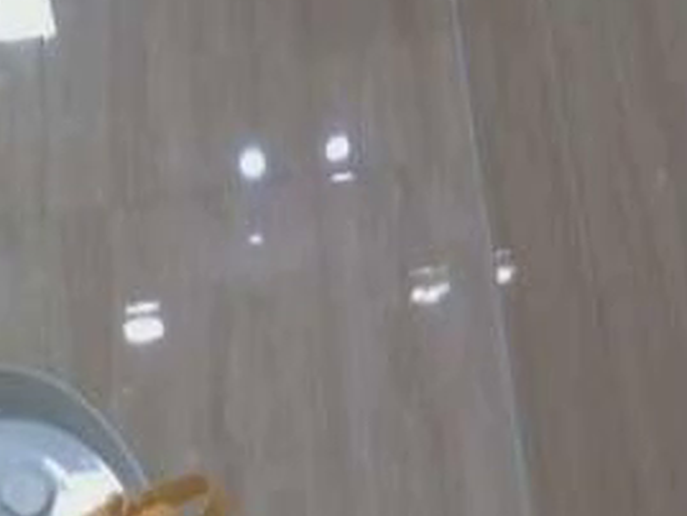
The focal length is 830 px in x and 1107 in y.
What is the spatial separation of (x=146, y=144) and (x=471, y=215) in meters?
0.35

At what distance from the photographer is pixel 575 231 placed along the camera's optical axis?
618 mm

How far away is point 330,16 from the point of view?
3.114ft

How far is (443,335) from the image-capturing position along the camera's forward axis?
84.0 centimetres

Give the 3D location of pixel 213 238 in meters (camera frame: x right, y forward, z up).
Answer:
(-0.137, 0.871, 0.014)

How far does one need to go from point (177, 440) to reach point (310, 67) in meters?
0.34

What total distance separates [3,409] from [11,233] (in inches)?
12.06

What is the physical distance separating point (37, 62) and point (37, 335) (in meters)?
0.24

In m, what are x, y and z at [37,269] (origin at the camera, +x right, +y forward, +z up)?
(-0.320, 0.857, -0.010)

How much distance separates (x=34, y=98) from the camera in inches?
36.03

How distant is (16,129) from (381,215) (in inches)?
15.83

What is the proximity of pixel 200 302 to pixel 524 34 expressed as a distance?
368 millimetres

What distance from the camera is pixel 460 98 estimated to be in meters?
0.92

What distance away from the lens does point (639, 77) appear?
20.07 inches

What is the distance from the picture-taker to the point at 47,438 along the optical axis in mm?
566

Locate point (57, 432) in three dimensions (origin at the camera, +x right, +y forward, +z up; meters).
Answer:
(-0.202, 0.570, -0.092)

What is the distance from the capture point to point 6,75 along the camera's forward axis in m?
0.92

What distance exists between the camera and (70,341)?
2.736 ft
